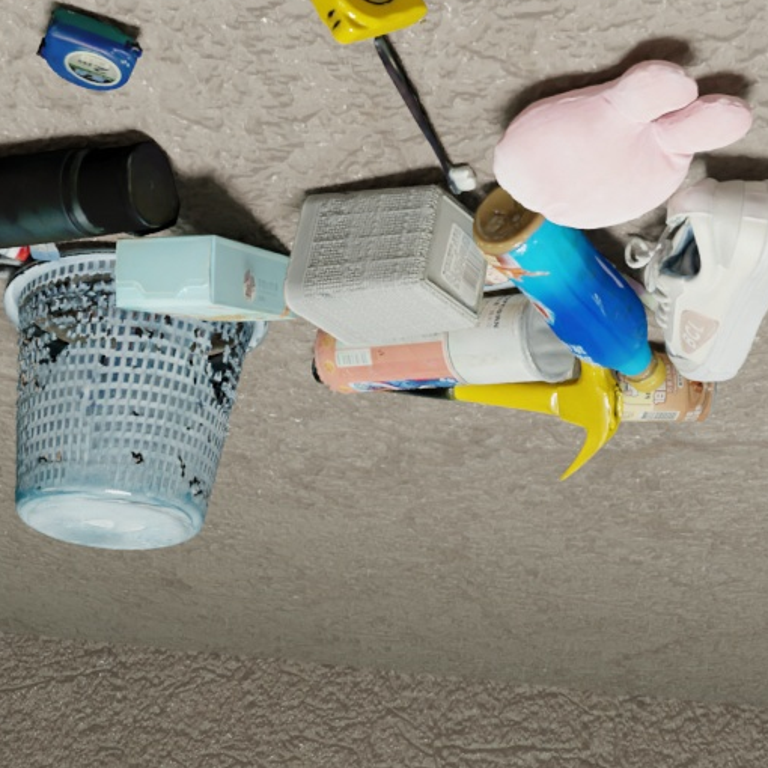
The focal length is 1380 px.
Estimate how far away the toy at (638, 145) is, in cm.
83.5
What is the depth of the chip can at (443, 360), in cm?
110.5
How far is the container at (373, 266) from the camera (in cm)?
96.3
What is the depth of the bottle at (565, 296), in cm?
98.3
